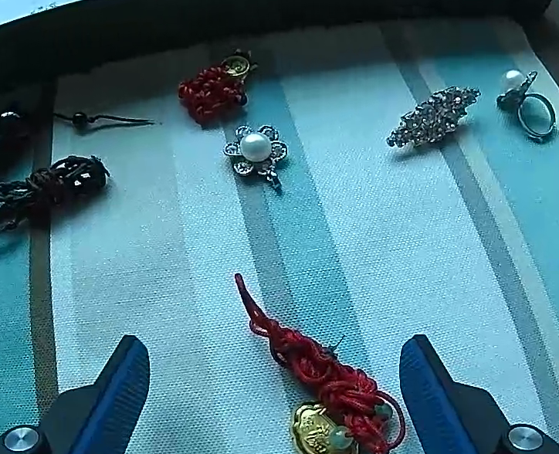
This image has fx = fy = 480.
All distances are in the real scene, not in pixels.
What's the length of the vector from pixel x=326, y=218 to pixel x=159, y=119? roughly 74 mm
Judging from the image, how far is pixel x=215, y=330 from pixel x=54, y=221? roughly 70 mm
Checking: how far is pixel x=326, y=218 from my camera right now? roughly 153 mm
